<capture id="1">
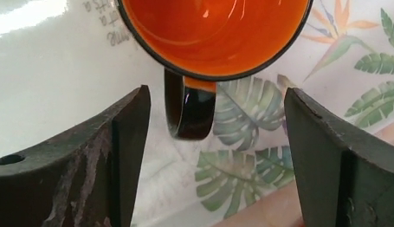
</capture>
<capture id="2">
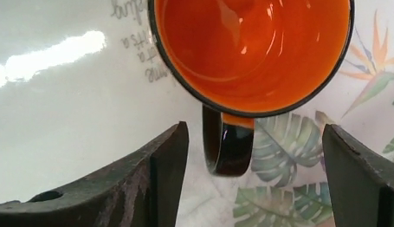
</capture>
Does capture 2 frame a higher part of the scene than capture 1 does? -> yes
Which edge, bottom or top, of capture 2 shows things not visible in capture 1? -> top
